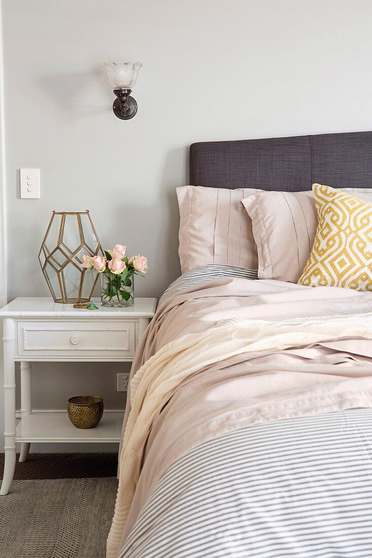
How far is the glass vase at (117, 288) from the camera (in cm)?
206.6
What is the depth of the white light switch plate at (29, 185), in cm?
225.2
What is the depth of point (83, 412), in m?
2.004
